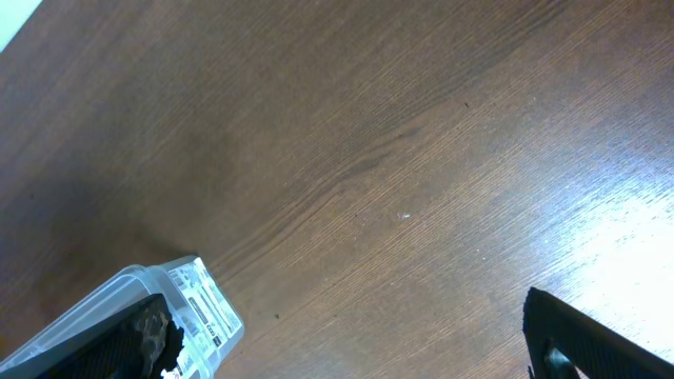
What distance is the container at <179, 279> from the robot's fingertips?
~11.6 inches
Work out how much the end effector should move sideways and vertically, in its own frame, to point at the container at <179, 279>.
left: 6.1 inches and down: 6.0 inches
